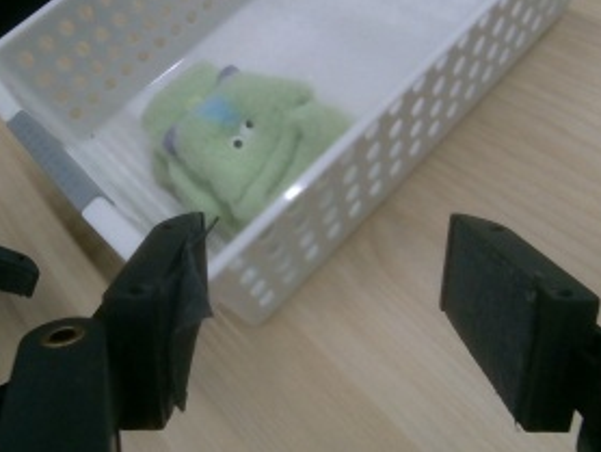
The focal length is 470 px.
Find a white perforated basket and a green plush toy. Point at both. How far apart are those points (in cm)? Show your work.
White perforated basket: pixel (396, 29), depth: about 29.7 cm
Green plush toy: pixel (241, 126), depth: about 28.4 cm
Gap in the image plane: about 11.7 cm
Depth gap = 29.7 - 28.4 = 1.3 cm
Total distance = sqrt(gap in the image plane^2 + depth gap^2) = sqrt(11.7^2 + 1.3^2) = 11.8 cm
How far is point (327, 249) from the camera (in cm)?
22.6
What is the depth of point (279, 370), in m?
0.221
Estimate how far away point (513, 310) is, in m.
0.078
